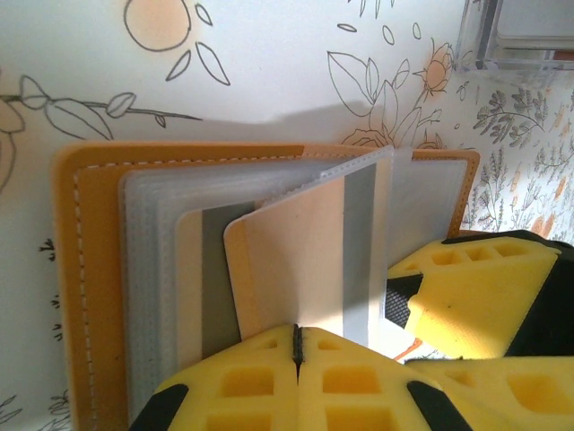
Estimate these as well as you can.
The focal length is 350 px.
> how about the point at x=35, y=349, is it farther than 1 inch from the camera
yes
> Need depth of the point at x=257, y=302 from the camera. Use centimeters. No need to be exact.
8
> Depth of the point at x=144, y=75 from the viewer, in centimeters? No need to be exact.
7
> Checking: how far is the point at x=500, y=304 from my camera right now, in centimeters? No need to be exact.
13
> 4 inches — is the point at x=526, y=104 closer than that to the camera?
no
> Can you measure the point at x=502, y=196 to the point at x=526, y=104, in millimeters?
55
